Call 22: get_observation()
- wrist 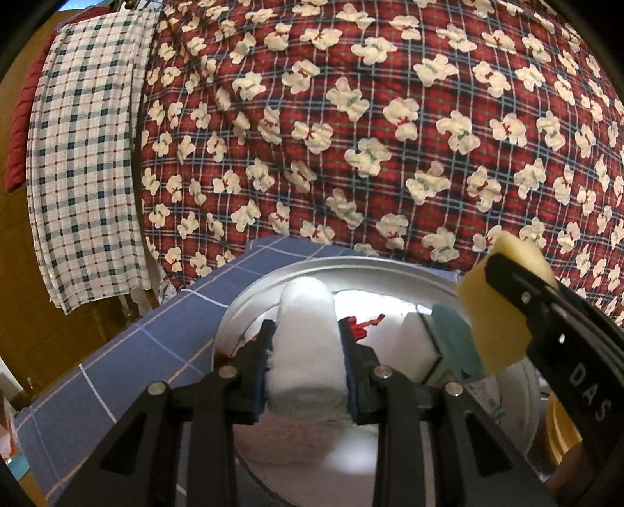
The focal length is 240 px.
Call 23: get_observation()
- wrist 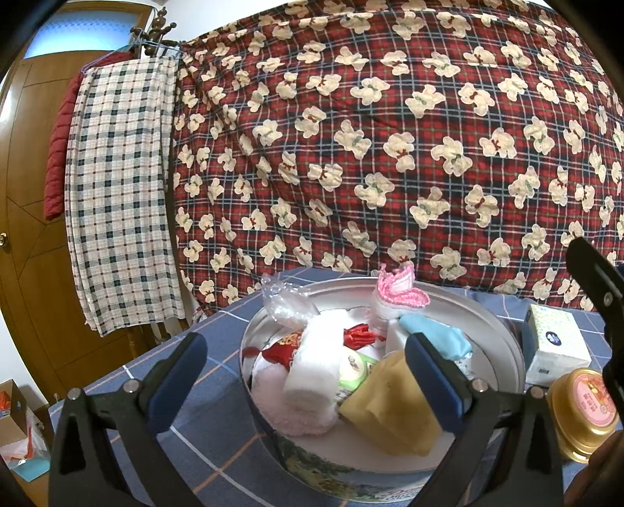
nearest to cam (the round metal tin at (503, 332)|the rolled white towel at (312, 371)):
The rolled white towel.
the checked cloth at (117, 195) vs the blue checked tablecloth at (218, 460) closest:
The blue checked tablecloth.
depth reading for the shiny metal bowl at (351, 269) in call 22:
288 millimetres.
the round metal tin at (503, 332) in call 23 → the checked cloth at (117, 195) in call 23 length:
939 millimetres.
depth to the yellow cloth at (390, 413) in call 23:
114 millimetres.
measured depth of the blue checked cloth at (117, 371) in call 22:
164 millimetres.
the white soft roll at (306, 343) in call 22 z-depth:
91 millimetres.
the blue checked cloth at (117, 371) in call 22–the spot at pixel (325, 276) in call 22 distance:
257 millimetres.
